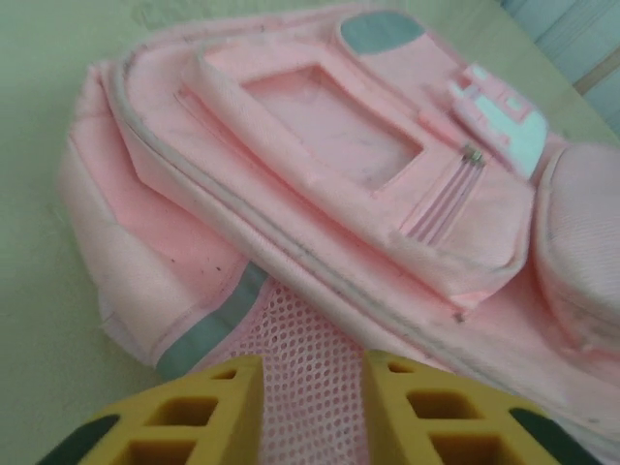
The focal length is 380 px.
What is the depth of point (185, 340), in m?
0.115
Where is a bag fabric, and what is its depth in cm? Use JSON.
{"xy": [153, 203], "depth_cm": 13.5}
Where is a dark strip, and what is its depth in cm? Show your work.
Pixel: (211, 329)
Endpoints: (163, 377), (264, 272)
Span in the image = sqrt((264 - 163)**2 + (377 - 272)**2) = 146 px
Physical span ~ 4.5 cm
Depth = focal length * physical span / span in the image = 380 * 4.5 / 146 = 11.7 cm
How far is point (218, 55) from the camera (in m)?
0.168
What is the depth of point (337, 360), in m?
0.124
